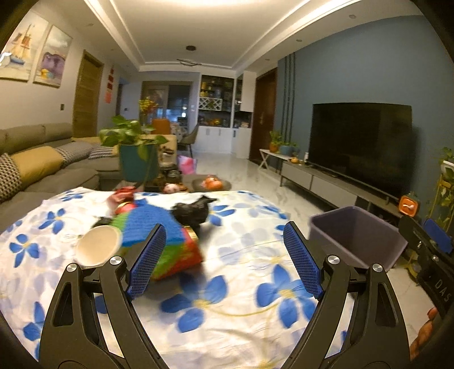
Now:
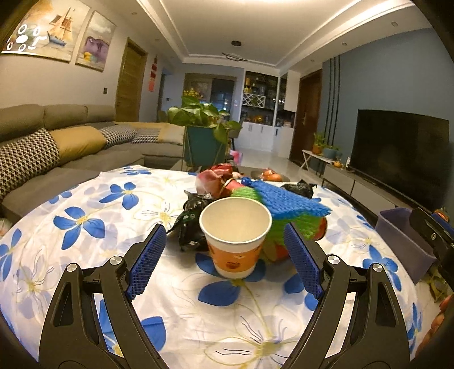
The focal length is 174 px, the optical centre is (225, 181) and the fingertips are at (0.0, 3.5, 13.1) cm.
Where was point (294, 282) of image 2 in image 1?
[174, 301]
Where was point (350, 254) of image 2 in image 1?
[243, 277]
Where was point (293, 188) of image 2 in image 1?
[181, 209]
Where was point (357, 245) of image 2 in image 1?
[256, 266]
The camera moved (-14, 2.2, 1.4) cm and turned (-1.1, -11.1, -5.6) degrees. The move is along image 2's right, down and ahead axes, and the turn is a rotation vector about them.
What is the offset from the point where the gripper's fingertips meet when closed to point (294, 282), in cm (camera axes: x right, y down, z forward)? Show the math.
Same point in image 1: (174, 301)
Lens distortion: too large to triangulate
Depth by eye ≈ 18.3 cm
Right of the camera ≈ 9.0 cm
Down from the camera ≈ 13.0 cm
Offset = (right, down, depth) − fingertips = (9.0, 13.0, 18.3) − (0.0, 3.5, 13.1) = (9.0, 9.5, 5.2) cm
Would closing now pinch that exact spot? no
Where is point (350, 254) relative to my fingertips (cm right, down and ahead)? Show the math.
Same point in image 1: (243, 277)
Lens distortion: too large to triangulate
Depth by eye ≈ 19.9 cm
Right of the camera ≈ 19.3 cm
Down from the camera ≈ 11.3 cm
Offset = (right, down, depth) − fingertips = (19.3, 11.3, 19.9) − (0.0, 3.5, 13.1) = (19.3, 7.8, 6.8) cm
Would closing now pinch that exact spot? no
